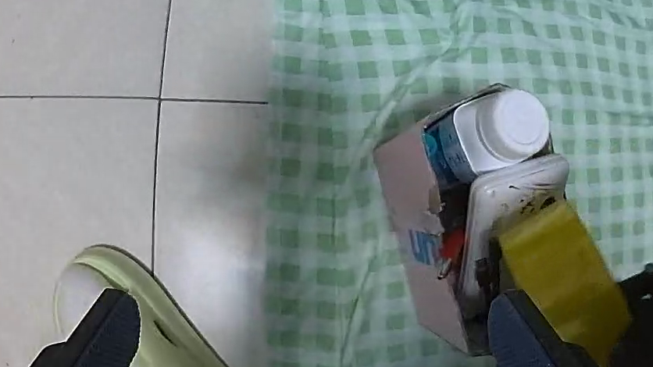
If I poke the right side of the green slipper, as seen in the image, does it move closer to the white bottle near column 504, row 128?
no

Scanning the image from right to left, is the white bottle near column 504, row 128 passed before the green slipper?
yes

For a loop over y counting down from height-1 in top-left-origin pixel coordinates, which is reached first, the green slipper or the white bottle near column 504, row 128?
the green slipper

